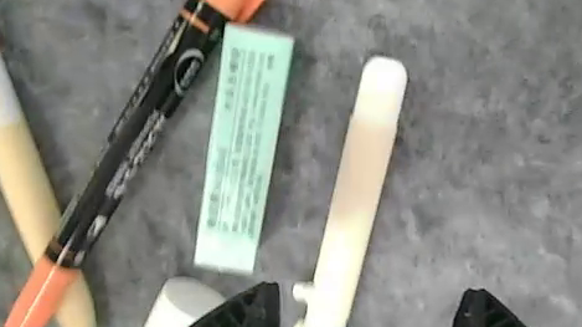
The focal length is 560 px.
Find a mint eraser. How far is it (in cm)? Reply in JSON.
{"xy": [243, 151], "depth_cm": 13.9}
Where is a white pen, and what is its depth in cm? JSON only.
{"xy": [341, 238], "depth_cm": 14.8}
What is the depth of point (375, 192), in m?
0.147
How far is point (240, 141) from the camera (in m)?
0.138
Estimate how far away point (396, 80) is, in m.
0.140
